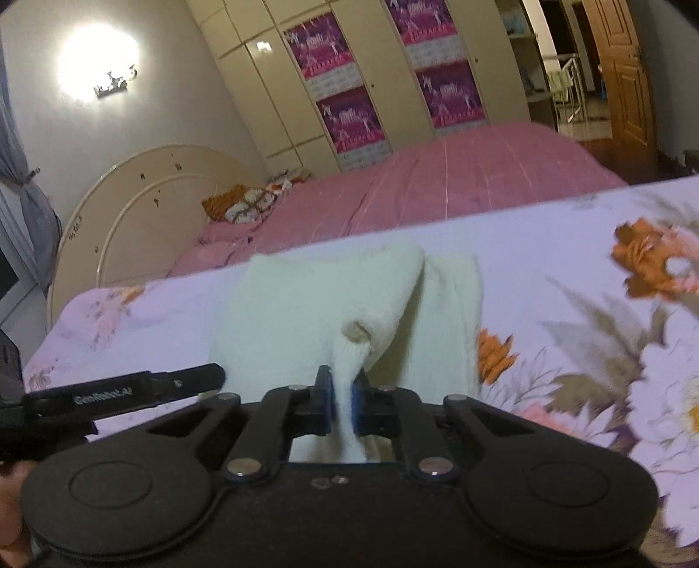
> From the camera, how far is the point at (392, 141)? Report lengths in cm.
216.6 cm, roughly.
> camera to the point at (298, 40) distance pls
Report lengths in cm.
It's roughly 177.2 cm from the lens.
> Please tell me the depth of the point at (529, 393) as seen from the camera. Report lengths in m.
About 0.168 m.
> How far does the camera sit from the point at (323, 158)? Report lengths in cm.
I'd estimate 234.5 cm.
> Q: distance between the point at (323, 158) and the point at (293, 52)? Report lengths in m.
roughly 0.882 m
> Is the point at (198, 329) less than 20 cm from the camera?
no
